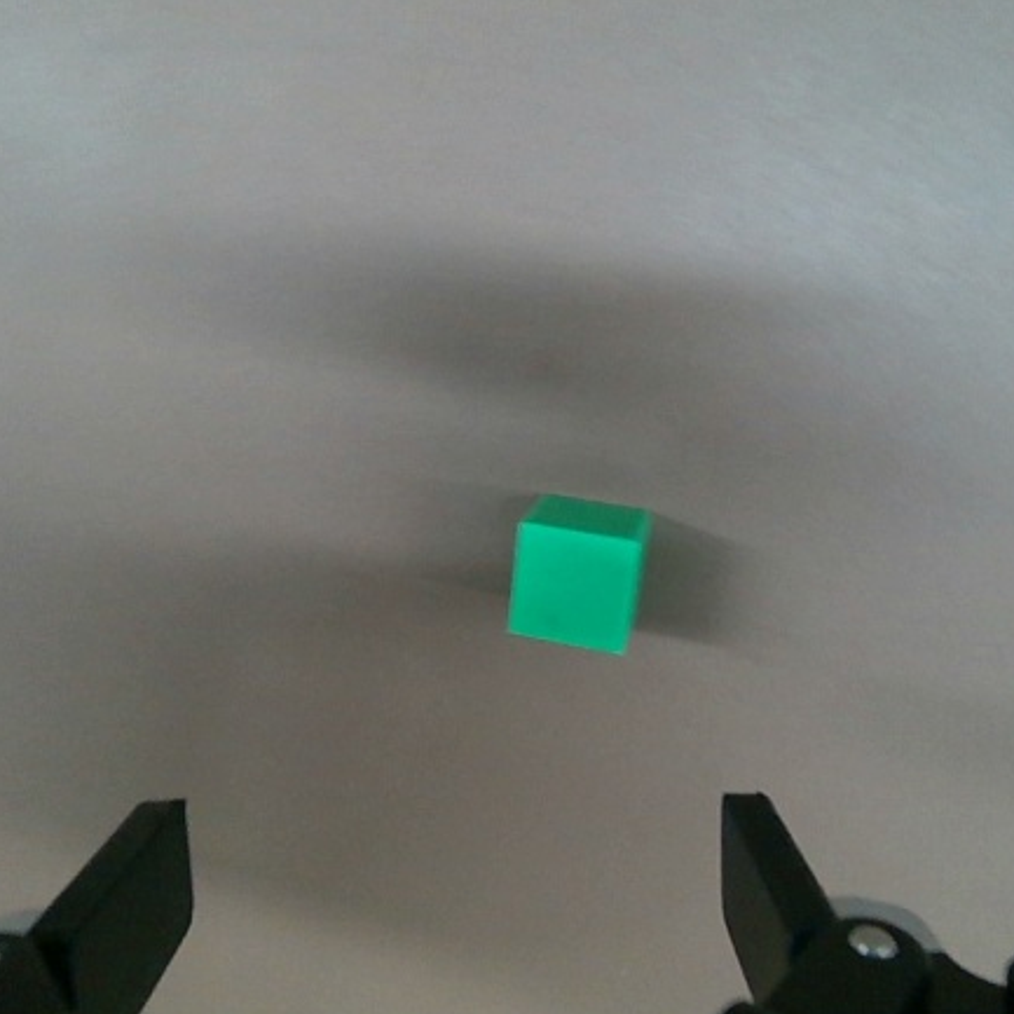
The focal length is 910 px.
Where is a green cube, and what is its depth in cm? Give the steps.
Location: (581, 549)
Edges: (566, 642), (588, 501)
Span in the image = √((588 − 566)² + (642 − 501)²) = 143 px
Actual span ≈ 4.4 cm
Depth = focal length × actual span ÷ span in the image = 910 × 4.4 ÷ 143 = 28.0 cm
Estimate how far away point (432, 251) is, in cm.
28.1
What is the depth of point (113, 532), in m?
0.33
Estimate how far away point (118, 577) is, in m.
0.34
